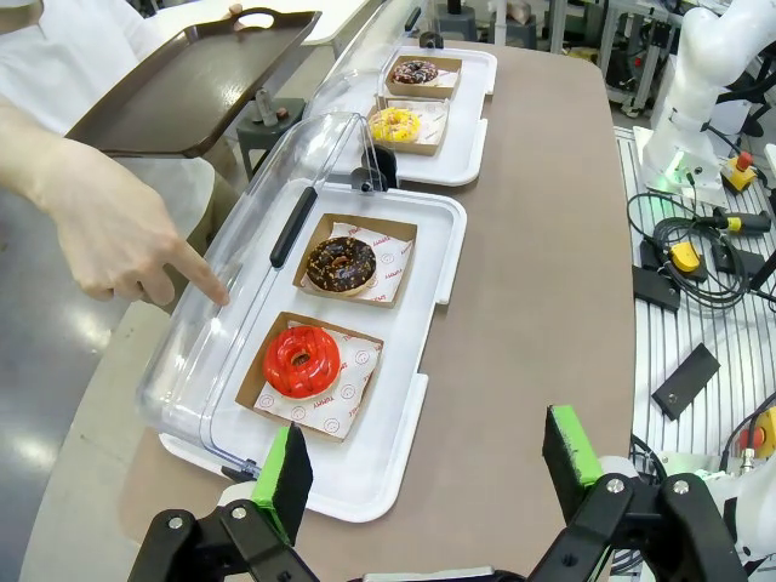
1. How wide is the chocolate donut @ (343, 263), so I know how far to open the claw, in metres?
0.091
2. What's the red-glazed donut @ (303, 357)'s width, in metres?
0.091
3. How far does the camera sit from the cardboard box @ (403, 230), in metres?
0.610
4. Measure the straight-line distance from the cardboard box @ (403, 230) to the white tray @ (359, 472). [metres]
0.328
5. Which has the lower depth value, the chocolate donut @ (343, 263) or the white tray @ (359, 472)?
white tray
